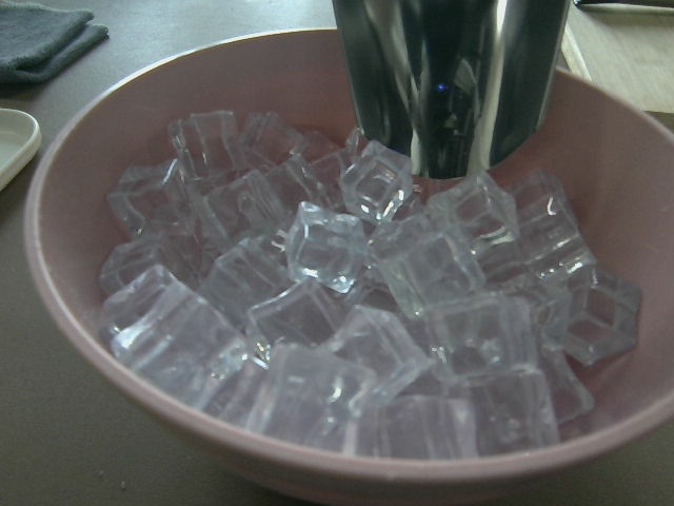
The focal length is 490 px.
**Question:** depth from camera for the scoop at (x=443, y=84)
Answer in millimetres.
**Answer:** 191 millimetres.

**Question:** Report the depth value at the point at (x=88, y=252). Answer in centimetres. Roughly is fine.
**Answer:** 17 centimetres.

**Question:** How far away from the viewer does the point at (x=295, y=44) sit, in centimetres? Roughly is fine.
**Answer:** 23 centimetres.

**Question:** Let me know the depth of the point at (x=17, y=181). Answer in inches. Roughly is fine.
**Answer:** 12 inches.

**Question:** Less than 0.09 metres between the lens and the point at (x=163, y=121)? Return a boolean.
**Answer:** False

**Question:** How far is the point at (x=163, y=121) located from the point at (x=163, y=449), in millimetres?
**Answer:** 134 millimetres.

